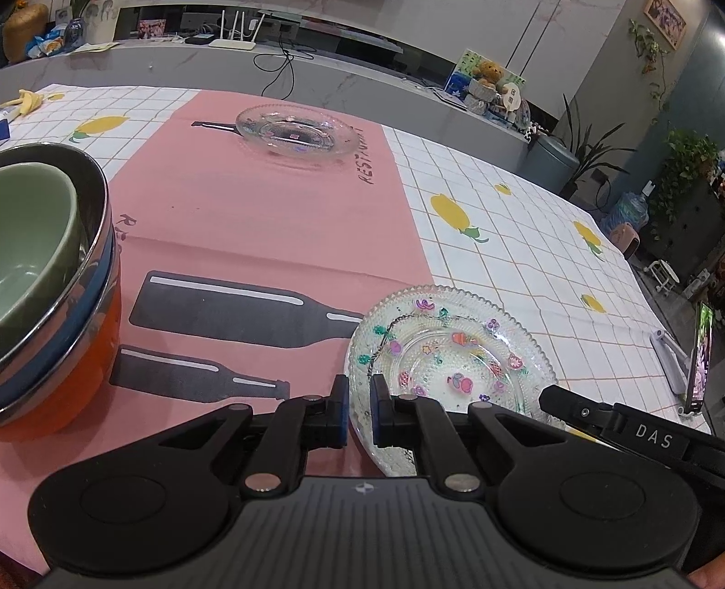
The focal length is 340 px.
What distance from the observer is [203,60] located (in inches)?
41.85

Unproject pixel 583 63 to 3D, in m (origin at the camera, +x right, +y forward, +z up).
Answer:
(1.263, 1.297, 1.337)

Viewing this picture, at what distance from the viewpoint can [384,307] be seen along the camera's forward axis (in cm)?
21.5

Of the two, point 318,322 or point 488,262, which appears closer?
point 318,322

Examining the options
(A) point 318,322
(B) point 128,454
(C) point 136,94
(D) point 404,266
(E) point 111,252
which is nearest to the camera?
(B) point 128,454

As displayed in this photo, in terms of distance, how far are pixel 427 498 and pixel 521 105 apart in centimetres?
200.7

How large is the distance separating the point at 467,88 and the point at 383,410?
71.41 inches

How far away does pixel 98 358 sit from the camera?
103 mm

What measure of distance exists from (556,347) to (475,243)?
138 mm

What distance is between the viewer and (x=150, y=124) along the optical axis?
0.313 meters

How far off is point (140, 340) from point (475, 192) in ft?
1.415

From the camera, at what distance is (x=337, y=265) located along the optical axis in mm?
253

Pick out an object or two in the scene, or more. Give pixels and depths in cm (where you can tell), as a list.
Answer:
- banana peel (24, 100)
- stand (667, 363)
- pink mat (253, 226): 25.2 cm

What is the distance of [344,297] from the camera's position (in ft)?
0.767

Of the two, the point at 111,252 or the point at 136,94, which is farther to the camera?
the point at 136,94

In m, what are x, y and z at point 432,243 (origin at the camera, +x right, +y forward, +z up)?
(0.067, 0.317, 0.048)

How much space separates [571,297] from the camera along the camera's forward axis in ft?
1.154

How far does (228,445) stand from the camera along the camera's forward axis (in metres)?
0.073
